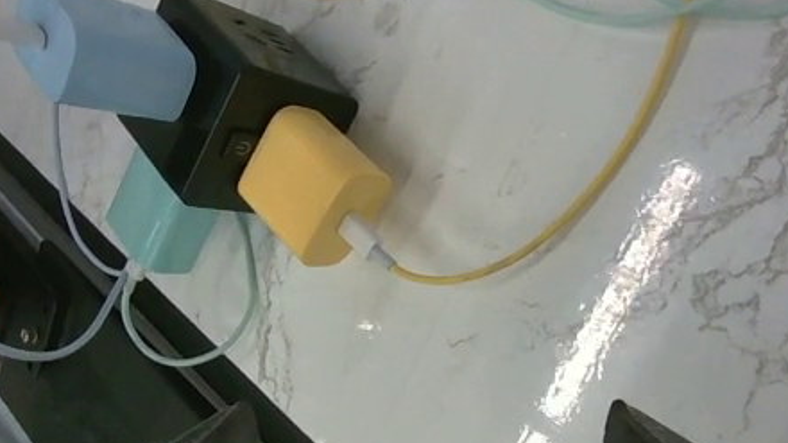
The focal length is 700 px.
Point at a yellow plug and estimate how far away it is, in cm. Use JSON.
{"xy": [307, 180], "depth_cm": 24.4}
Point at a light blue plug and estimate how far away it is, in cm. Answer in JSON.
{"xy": [163, 234], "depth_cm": 28.0}
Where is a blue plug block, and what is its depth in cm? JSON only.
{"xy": [111, 56], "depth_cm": 21.5}
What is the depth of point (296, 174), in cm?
24.7
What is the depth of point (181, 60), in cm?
23.4
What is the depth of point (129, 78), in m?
0.22
